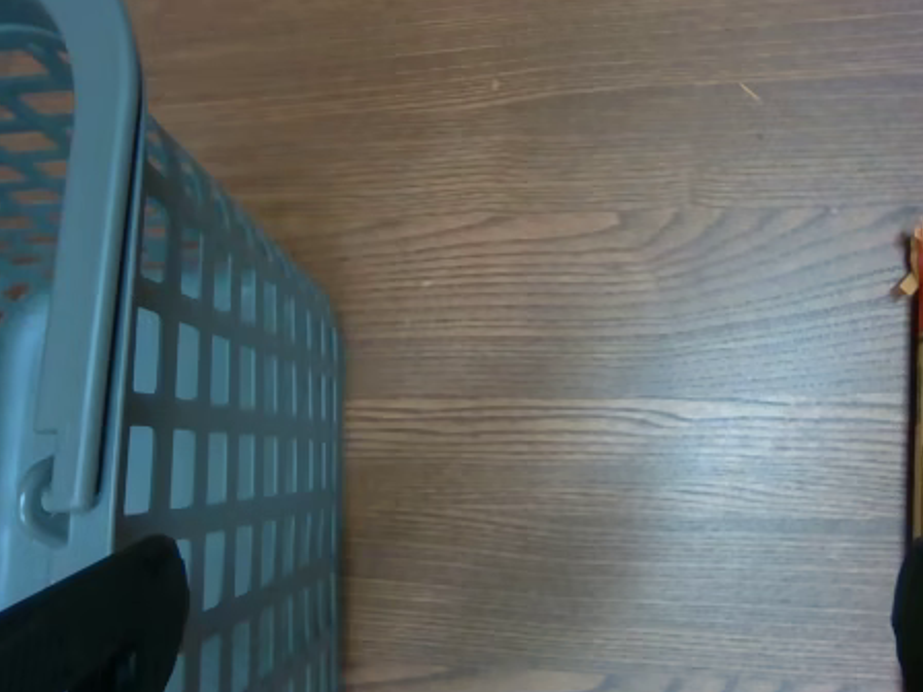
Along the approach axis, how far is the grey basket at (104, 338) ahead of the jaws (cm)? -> About 7.0 cm along the axis.
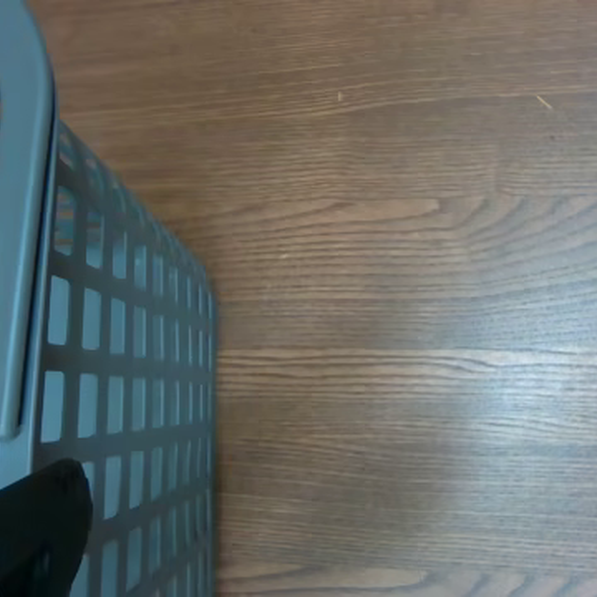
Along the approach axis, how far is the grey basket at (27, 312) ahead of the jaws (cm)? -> About 7.0 cm along the axis.
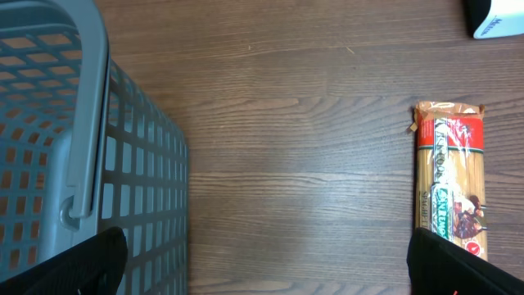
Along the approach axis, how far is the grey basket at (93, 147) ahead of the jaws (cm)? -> About 7.0 cm along the axis.
